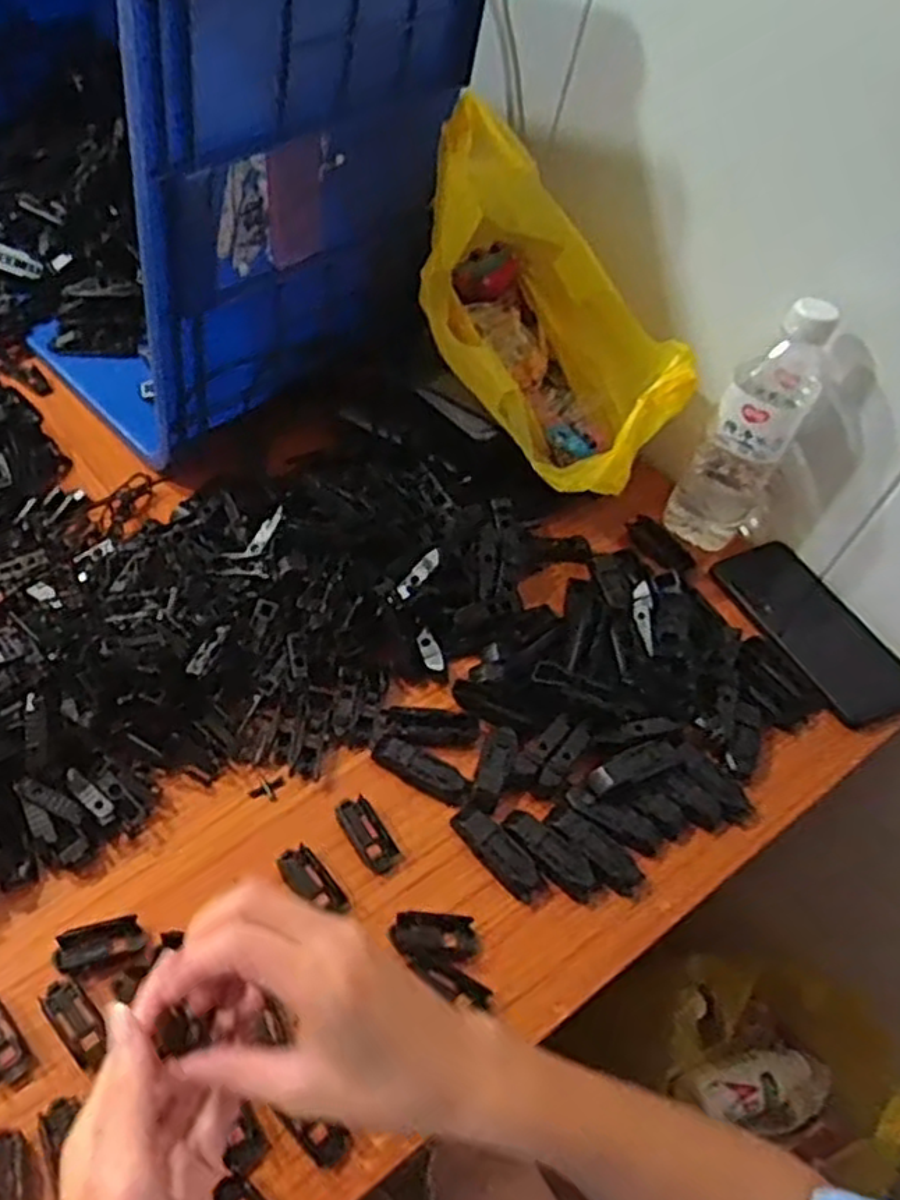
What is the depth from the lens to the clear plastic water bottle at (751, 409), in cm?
66.9
